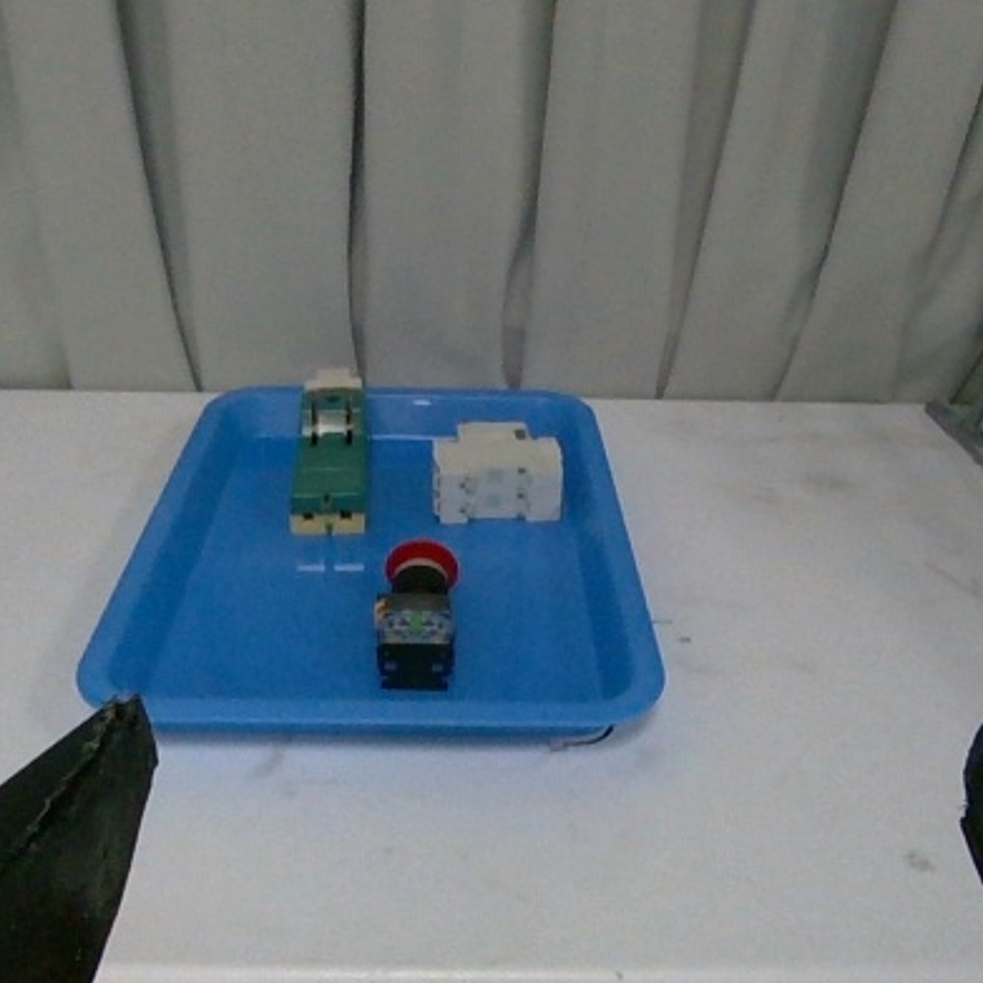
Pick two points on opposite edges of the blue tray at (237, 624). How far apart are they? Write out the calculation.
Real size ≈ 26.4 cm
Edge pixels: (131, 557), (634, 566)
Size in the image = √((634 − 131)² + (566 − 557)²) = 503 px
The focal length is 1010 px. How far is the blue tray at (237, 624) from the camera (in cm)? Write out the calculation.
Distance = focal length × real size / size in the image = 1010 × 26.4 / 503 = 53.0 cm
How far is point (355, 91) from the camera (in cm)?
64.0
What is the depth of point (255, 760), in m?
0.450
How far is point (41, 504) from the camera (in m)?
0.632
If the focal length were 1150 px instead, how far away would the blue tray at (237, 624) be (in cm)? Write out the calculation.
Distance = focal length × real size / size in the image = 1150 × 26.4 / 503 = 60.4 cm
